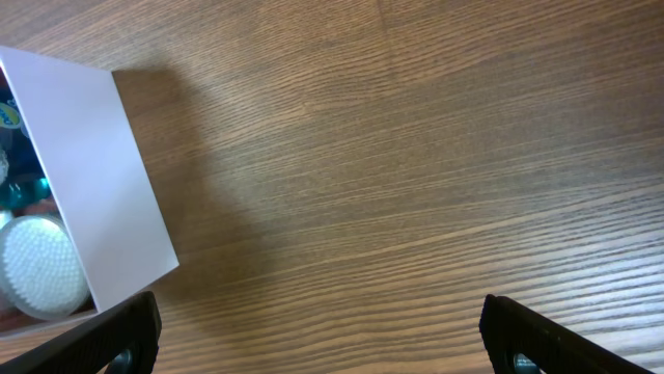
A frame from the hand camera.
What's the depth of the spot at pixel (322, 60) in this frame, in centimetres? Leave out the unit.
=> 26.9
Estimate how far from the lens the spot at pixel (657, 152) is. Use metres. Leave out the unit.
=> 0.238
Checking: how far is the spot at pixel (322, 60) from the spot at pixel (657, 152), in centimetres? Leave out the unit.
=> 25.3
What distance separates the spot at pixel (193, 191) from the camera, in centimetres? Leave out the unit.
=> 30.5
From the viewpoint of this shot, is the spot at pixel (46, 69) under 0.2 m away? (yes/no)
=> No
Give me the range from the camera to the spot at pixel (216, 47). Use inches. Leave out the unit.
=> 11.1
